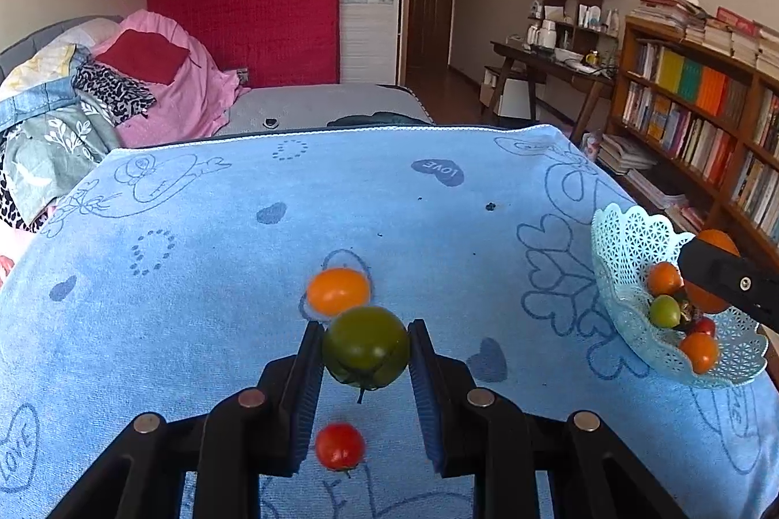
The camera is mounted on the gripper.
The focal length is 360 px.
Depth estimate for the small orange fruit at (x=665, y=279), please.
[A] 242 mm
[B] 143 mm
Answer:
A
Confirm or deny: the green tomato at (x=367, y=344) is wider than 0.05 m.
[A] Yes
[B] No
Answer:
B
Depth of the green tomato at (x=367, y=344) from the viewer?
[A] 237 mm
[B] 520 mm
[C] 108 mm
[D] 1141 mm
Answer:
C
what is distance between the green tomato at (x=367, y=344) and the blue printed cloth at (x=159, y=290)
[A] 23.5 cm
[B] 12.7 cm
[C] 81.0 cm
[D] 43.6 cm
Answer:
A
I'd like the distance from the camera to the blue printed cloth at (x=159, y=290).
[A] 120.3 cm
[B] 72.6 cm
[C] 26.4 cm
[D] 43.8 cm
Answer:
C
